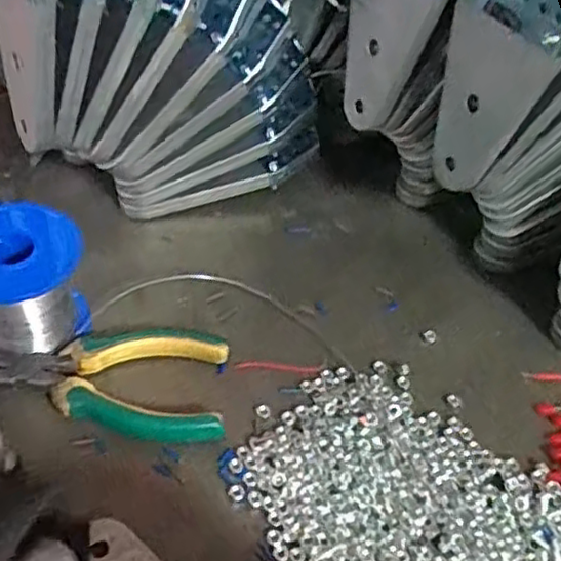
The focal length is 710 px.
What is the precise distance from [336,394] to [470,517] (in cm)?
8.7

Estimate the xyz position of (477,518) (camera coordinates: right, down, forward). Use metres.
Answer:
(0.092, 0.111, 0.338)

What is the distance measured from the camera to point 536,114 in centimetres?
35.1

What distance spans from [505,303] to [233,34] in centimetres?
23.4

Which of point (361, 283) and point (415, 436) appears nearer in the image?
point (415, 436)

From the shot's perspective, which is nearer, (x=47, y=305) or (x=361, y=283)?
(x=47, y=305)

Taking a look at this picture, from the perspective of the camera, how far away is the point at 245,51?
0.387 meters

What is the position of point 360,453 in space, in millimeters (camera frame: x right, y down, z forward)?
(39, 84, 349)

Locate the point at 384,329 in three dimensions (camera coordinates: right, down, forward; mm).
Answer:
(60, 29, 418)

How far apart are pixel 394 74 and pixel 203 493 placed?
0.794ft

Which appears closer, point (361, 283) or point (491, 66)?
point (491, 66)

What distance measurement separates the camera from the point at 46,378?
1.161ft

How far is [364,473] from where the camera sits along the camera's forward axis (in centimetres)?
34.3

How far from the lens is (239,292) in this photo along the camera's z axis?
416 mm

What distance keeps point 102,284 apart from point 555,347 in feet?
0.893

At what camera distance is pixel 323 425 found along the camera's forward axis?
0.362m

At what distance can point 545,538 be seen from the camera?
1.105ft

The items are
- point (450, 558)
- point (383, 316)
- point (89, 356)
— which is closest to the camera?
point (450, 558)

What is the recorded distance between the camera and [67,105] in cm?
35.8

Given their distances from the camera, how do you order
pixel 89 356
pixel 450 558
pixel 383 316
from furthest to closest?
pixel 383 316 → pixel 89 356 → pixel 450 558

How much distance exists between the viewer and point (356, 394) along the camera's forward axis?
0.379 metres

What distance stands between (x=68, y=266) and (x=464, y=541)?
225 millimetres

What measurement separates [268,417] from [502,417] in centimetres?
12.6
